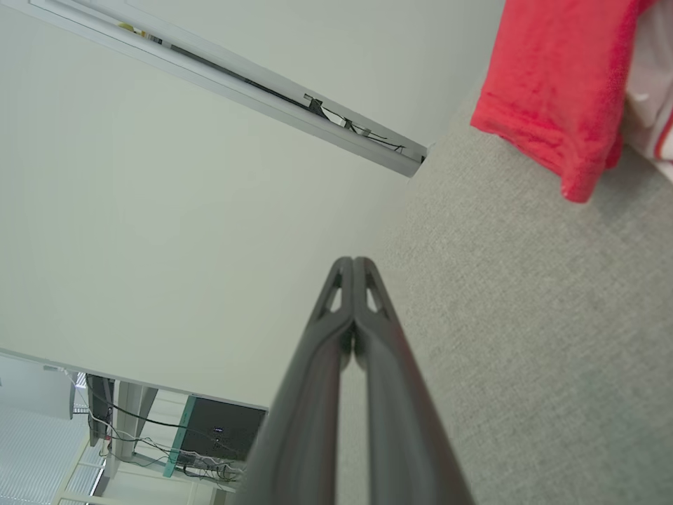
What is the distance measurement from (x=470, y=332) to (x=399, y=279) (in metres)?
0.119

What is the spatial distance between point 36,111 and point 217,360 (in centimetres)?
75.3

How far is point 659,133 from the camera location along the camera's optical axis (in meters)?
0.120

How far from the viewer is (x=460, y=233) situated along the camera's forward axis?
24.9 centimetres

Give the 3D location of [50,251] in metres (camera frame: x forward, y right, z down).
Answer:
(0.826, -0.667, -0.003)

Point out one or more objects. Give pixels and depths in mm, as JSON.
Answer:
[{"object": "garment", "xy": [653, 77], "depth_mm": 110}]

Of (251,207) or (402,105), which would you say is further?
(251,207)

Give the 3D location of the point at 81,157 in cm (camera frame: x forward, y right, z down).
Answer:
(69.6, -50.2, -18.8)

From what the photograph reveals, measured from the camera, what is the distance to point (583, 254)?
150 millimetres

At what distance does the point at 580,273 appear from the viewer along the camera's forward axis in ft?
0.486

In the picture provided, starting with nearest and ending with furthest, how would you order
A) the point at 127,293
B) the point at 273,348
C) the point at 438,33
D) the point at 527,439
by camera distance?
the point at 527,439, the point at 438,33, the point at 127,293, the point at 273,348

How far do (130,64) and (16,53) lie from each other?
0.193 meters

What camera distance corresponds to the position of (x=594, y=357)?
132 millimetres

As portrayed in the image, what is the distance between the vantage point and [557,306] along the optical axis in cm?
15.4

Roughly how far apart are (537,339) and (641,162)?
90mm

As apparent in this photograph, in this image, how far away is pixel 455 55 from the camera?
1.904 feet

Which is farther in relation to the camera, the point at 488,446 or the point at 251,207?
the point at 251,207

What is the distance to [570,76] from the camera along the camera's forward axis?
0.130 m
